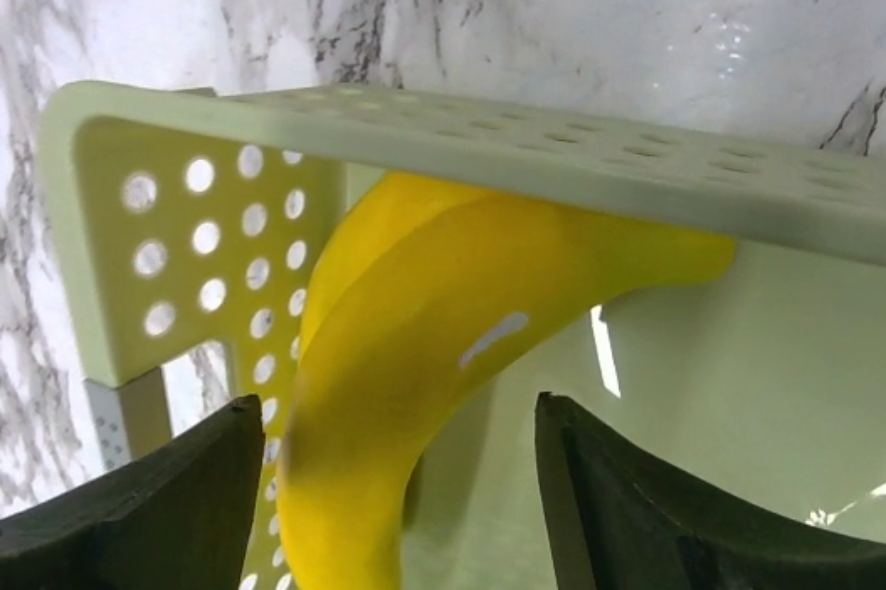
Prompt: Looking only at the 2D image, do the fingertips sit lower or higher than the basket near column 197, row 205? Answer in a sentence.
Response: In the 2D image, the fingertips appear lower than the basket near column 197, row 205.

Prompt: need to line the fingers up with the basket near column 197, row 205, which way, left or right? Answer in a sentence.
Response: Measured against the claw, the basket lies left.

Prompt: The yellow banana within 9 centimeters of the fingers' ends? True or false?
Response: true

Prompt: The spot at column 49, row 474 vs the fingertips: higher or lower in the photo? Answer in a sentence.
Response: In the photo, the spot at column 49, row 474 appears lower than the fingertips.

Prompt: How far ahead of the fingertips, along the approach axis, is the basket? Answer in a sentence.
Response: The axial distance from the jaws to the basket is 3.5 centimeters.

